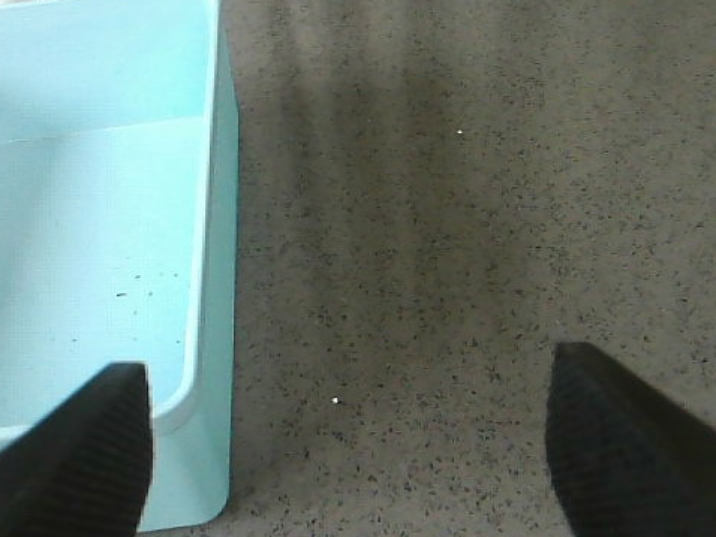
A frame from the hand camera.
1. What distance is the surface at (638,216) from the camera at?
Estimated at 424 mm.
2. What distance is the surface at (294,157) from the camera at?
Estimated at 490 mm.
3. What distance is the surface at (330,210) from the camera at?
Estimated at 453 mm.
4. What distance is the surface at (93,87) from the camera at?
Estimated at 503 mm.
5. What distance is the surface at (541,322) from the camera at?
Estimated at 383 mm.
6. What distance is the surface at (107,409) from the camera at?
Estimated at 96 mm.
